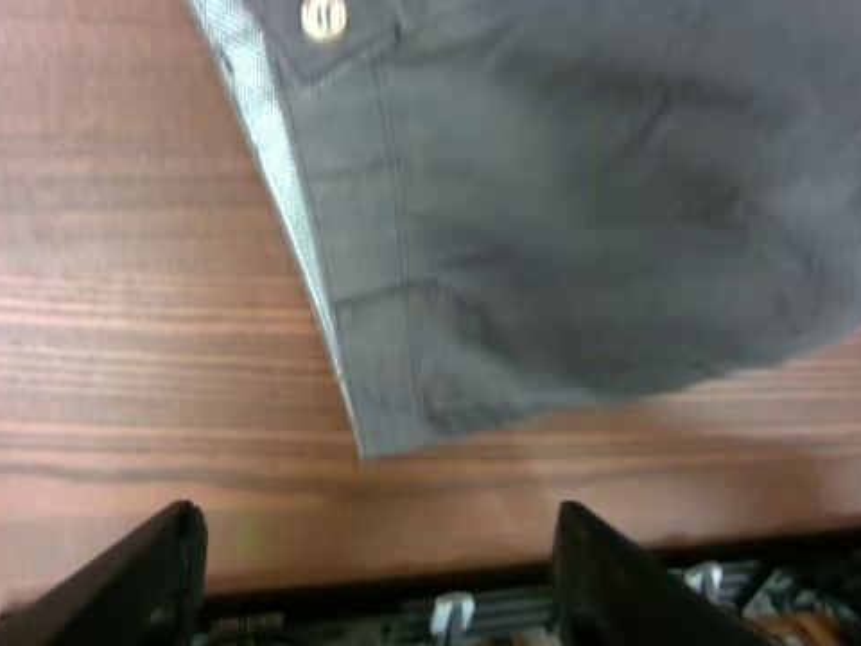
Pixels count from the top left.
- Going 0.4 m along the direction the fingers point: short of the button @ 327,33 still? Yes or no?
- No
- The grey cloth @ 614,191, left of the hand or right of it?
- Right
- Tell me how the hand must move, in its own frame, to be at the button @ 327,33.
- 0.019 m left, 0.075 m up, 0.161 m forward
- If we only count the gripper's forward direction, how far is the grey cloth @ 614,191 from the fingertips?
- About 0.193 m
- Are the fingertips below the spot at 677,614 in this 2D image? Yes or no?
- No
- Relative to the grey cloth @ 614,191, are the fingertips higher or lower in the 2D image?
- Lower
